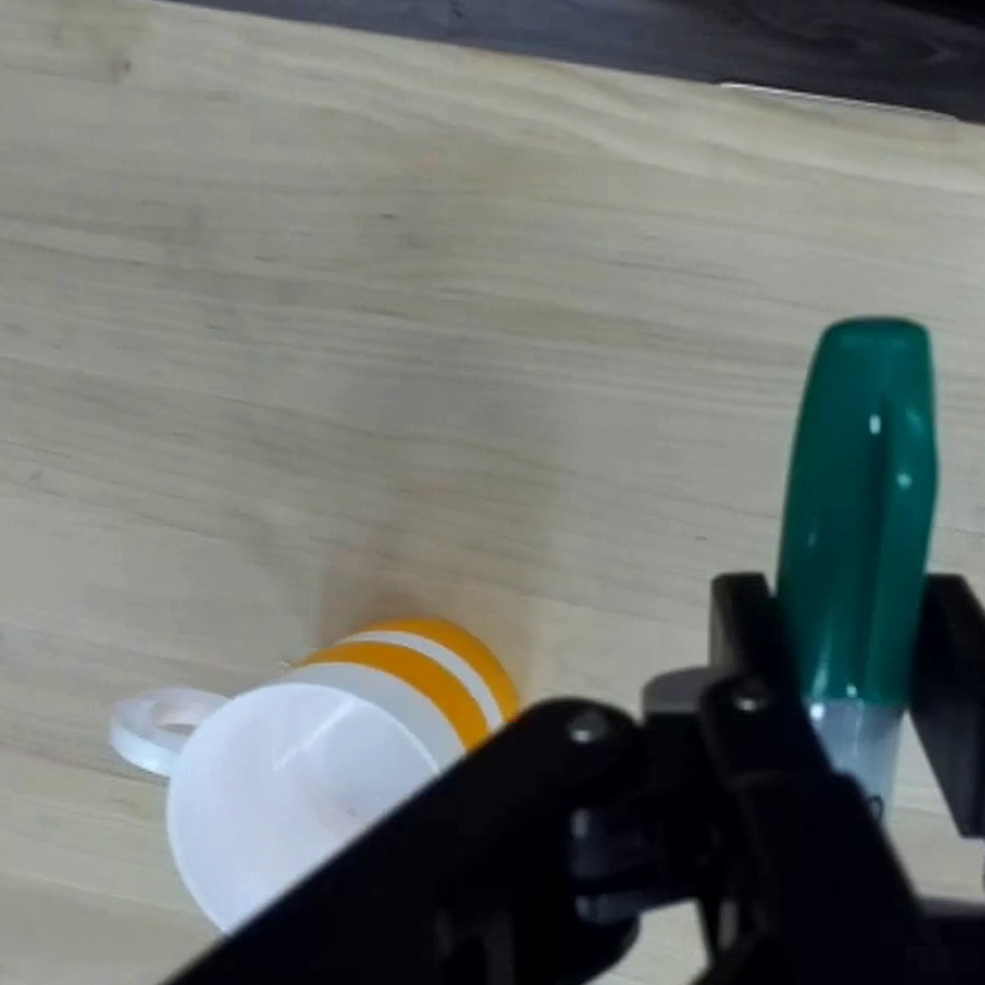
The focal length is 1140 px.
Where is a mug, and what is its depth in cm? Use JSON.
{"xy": [300, 783], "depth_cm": 27.6}
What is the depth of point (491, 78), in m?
0.318
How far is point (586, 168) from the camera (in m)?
0.319
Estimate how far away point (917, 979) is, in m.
0.077
